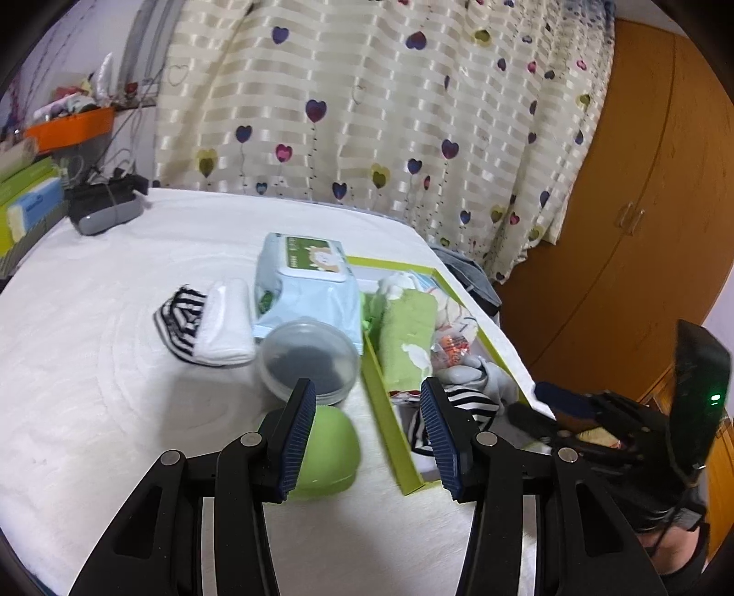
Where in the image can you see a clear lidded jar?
[308,360]

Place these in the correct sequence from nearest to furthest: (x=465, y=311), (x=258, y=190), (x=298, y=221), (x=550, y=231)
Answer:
(x=465, y=311) < (x=298, y=221) < (x=258, y=190) < (x=550, y=231)

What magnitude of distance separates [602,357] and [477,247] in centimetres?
62.4

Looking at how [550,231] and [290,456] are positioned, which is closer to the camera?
[290,456]

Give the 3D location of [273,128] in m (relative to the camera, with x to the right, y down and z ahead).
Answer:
(-0.228, -0.449, 0.561)

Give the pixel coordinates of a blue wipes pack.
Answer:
(305, 284)

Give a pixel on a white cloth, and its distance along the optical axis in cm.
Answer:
(207, 321), 20.3 cm

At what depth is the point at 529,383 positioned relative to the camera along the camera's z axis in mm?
322

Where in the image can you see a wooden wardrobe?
(642,206)

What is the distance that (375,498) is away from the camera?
0.567 feet

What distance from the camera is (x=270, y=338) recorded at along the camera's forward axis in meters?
0.19

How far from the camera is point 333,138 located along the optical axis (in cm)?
61.0

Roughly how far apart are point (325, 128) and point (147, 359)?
663mm

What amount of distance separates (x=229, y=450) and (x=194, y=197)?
535 mm

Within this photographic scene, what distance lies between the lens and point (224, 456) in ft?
0.22

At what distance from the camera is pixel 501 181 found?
2.714 feet

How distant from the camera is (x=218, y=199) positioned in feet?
1.50

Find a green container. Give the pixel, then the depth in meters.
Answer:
(328, 452), 0.138 meters

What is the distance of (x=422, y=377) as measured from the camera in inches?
9.03

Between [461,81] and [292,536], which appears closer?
[292,536]

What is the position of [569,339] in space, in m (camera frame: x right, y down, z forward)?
(0.728, 0.100, 0.818)

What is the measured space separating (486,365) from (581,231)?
920mm
